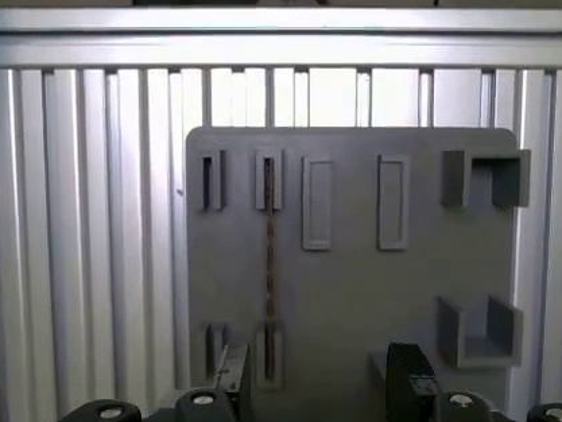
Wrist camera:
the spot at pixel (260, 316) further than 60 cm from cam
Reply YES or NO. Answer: NO
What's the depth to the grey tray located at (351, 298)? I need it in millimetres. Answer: 339 mm.
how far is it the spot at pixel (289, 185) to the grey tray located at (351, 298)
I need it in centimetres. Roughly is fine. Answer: It comes to 8 cm.
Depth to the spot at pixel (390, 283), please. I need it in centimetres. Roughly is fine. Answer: Its depth is about 34 cm.
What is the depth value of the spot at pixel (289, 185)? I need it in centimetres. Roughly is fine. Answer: Depth: 33 cm.
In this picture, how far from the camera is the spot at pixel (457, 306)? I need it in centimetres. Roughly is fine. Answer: Roughly 32 cm.
